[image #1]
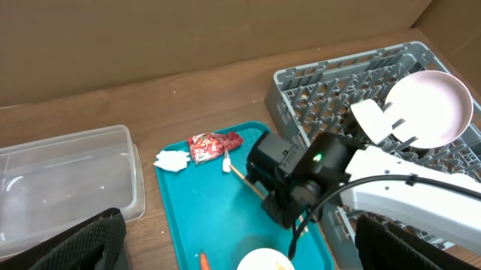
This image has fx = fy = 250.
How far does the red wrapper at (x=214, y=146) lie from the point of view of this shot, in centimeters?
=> 60.1 centimetres
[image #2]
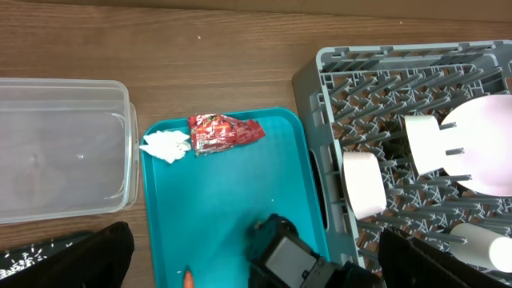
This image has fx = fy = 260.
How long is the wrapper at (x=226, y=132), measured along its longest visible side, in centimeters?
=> 13.1 centimetres
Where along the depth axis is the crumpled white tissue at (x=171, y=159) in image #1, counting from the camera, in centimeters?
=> 56.4 centimetres
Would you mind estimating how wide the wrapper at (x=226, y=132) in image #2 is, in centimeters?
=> 6.0 centimetres
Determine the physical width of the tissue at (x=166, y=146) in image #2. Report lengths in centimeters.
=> 7.3 centimetres
